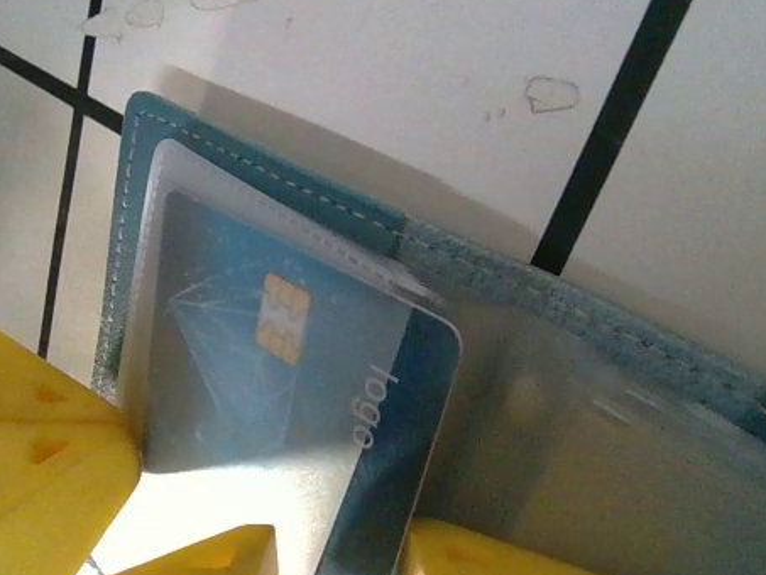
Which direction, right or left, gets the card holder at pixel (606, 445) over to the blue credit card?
Left.
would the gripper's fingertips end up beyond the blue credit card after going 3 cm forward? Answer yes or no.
Yes.
